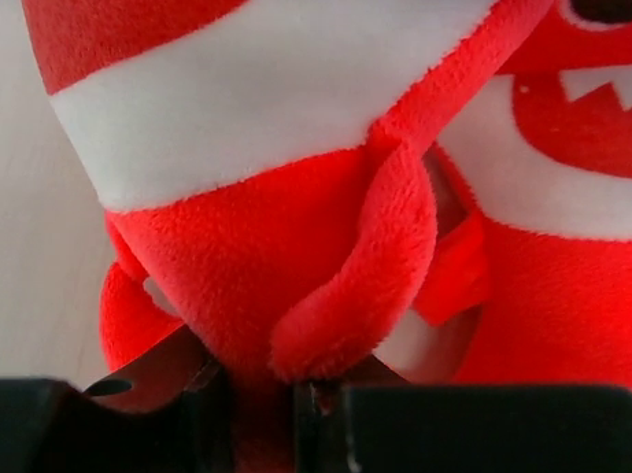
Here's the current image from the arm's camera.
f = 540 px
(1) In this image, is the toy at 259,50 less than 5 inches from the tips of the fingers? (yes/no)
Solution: Yes.
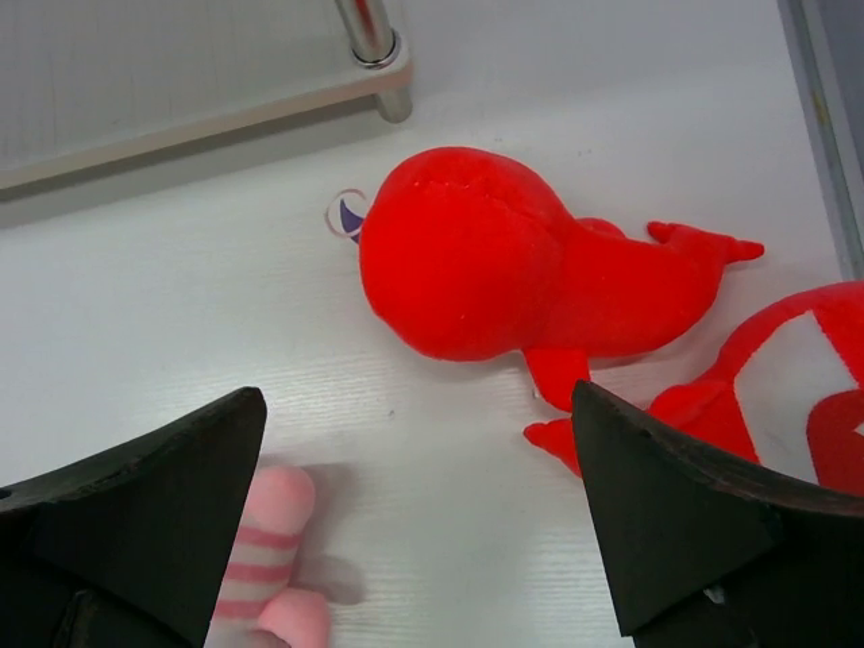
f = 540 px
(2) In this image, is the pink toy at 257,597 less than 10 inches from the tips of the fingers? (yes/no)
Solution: Yes.
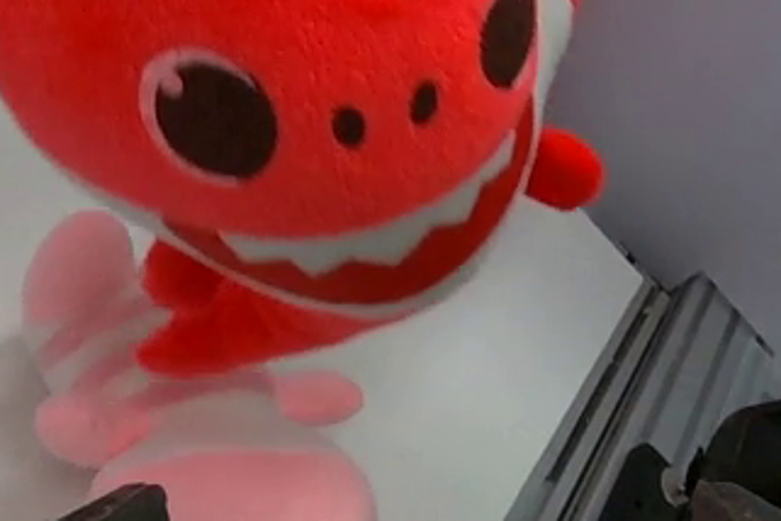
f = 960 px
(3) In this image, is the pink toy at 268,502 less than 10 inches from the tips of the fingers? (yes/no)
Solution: Yes.
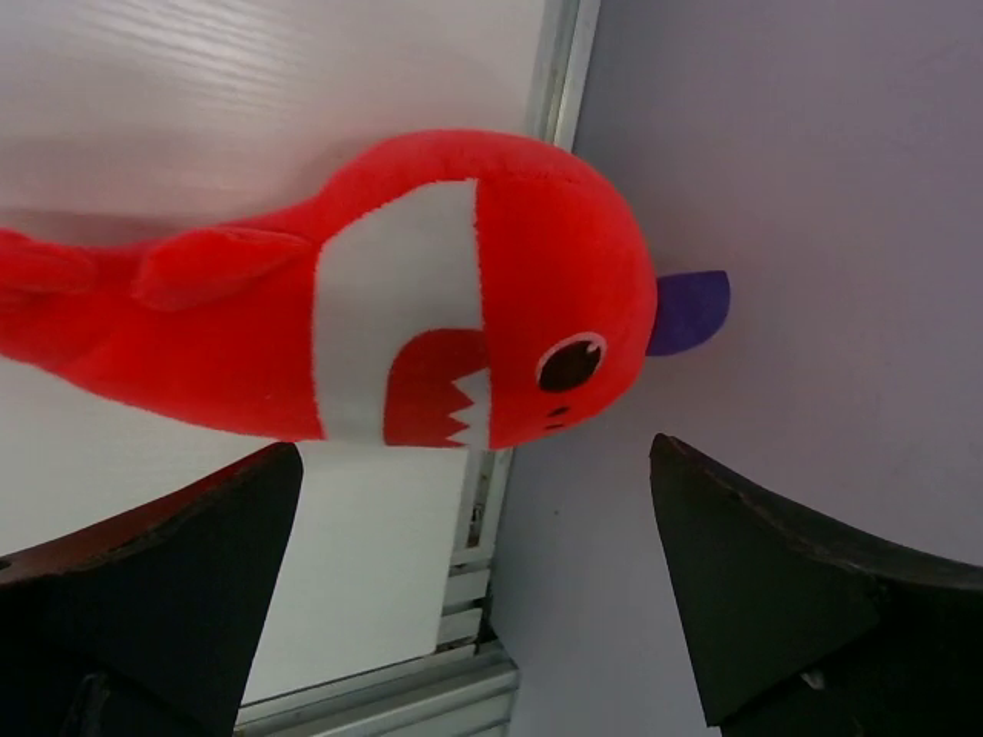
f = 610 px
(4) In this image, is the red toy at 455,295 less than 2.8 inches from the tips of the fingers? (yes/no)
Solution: Yes.
